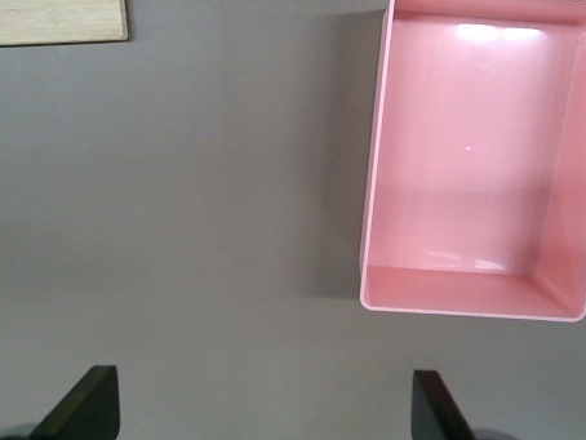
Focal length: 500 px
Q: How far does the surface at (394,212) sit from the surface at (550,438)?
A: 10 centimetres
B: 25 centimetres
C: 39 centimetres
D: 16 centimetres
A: C
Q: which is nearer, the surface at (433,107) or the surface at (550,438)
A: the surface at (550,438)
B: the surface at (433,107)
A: B
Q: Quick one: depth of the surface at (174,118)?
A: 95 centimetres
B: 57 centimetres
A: B
